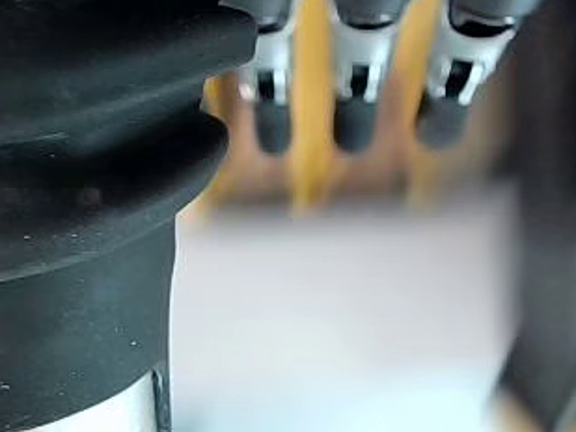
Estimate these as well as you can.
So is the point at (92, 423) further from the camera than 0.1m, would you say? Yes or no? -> no
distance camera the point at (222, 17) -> 7cm
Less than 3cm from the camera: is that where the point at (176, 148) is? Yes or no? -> no
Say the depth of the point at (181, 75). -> 6cm
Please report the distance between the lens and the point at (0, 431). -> 8cm
